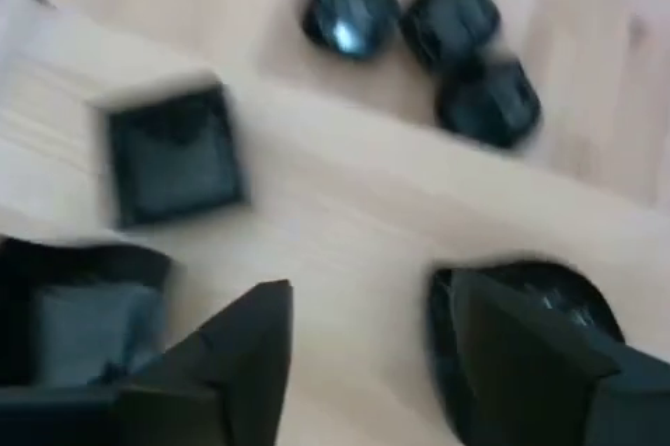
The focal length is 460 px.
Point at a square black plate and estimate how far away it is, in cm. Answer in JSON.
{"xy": [174, 159], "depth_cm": 21.9}
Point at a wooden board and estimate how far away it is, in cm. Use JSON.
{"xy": [383, 199], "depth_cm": 23.9}
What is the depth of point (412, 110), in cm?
40.9
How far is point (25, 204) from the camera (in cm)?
23.6
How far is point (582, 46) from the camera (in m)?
0.429
